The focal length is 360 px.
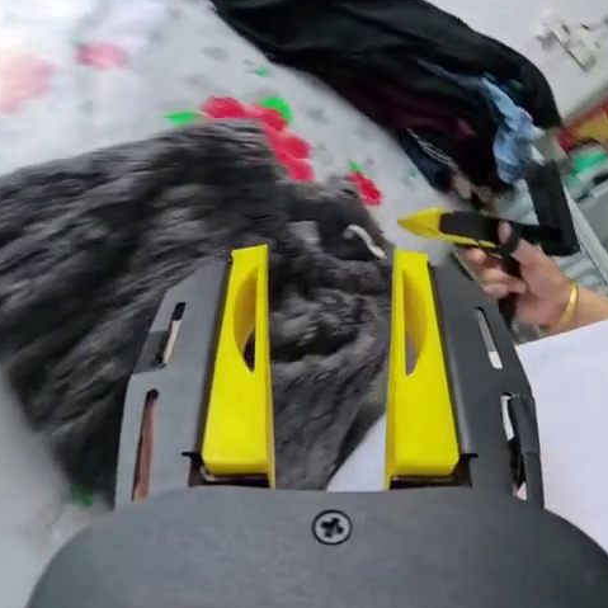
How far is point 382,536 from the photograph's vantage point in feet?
0.158

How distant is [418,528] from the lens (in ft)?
0.158

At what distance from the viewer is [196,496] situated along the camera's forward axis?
54 mm

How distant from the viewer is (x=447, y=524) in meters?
0.048

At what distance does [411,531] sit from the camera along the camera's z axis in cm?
4.8

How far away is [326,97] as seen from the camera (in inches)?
14.17
